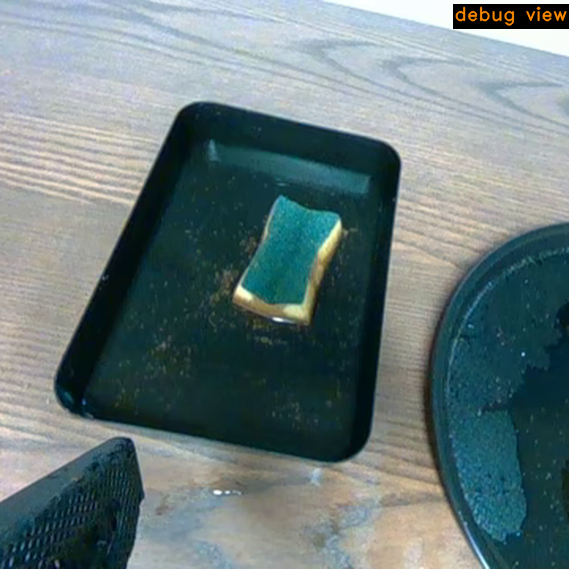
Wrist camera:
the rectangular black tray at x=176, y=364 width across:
0.193m.
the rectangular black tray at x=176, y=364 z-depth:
0.342m.
